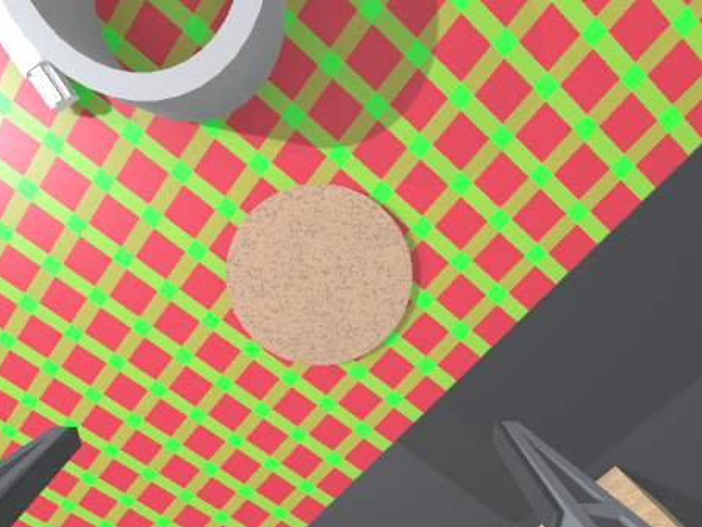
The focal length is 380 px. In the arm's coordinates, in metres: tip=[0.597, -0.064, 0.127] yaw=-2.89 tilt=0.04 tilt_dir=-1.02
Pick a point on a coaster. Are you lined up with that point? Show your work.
Coaster: at (319, 274)
Going straight down, the gripper lands at: (309, 301)
Offset right in the image ≈ 0.006 m
Offset up in the image ≈ 0.015 m
Image right, in the arm's axes = (cos(yaw), sin(yaw)) = (cos(-2.89), sin(-2.89)) = (-0.969, -0.249)
Image up, in the arm's axes = (-sin(yaw), cos(yaw)) = (0.249, -0.969)
Move = offset right × image right + offset up × image up = 0.006 × (-0.969, -0.249) + 0.015 × (0.249, -0.969) = (-0.002, -0.016) m
Target = tip + move = (0.597, -0.064) + (-0.002, -0.016) = (0.595, -0.080) m
Length of the move = √((-0.002)² + (-0.016)²) = 0.016 m
Lined up (within 0.02 m)? 0.016 < 0.02, so yes
